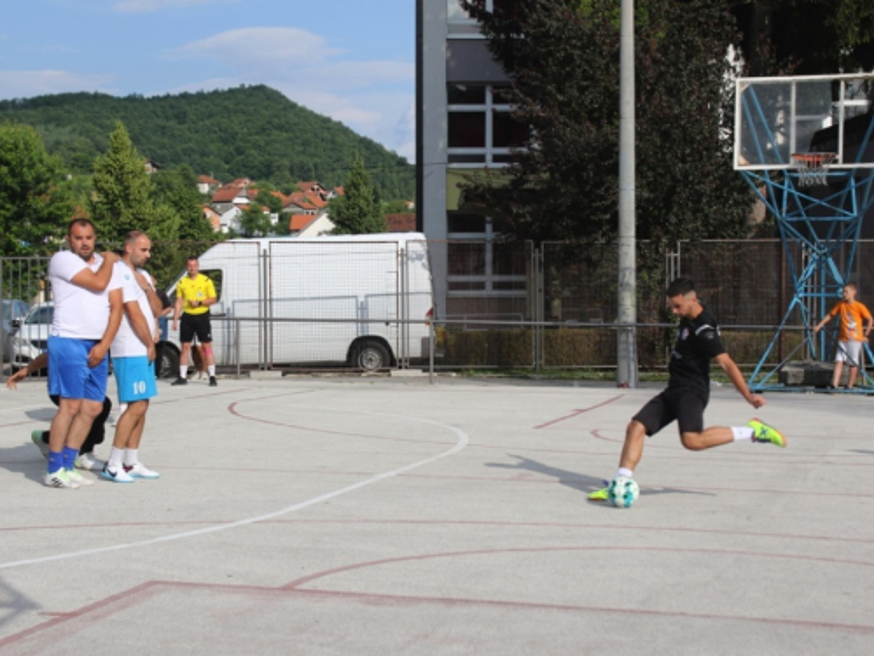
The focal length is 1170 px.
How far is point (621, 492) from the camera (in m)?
8.359
